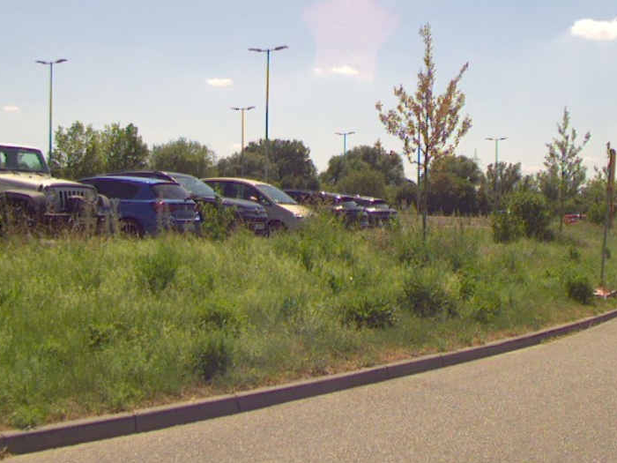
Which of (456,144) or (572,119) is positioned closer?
(456,144)

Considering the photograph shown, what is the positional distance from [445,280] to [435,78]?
677cm

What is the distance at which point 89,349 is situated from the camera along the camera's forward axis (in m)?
7.49

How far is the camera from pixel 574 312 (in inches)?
506

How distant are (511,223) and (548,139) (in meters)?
6.44

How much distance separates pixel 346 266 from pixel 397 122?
5767mm

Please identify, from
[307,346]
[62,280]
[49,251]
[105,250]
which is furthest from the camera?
[105,250]

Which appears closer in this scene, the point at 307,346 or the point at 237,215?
the point at 307,346

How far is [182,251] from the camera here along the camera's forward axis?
12.6 m

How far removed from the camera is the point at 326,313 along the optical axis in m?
10.1

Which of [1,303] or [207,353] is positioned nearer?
[207,353]

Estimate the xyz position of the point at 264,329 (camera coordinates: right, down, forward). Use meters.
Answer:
(-0.45, 0.95, 8.78)

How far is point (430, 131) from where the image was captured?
58.1ft

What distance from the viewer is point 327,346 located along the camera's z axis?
342 inches

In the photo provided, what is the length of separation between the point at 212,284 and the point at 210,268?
36 centimetres

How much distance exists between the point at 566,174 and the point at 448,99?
51.0 feet

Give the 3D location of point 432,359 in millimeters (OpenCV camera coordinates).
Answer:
(1251, 1259, 9070)

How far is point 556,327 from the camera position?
11605 millimetres

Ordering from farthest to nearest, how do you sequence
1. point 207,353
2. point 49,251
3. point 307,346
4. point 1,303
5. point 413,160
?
1. point 413,160
2. point 49,251
3. point 307,346
4. point 1,303
5. point 207,353

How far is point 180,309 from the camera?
8.98 m

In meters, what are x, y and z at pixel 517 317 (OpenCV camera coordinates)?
(2.72, 1.08, 11.66)

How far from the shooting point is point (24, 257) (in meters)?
10.5

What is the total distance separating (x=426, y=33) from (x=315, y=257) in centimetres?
568
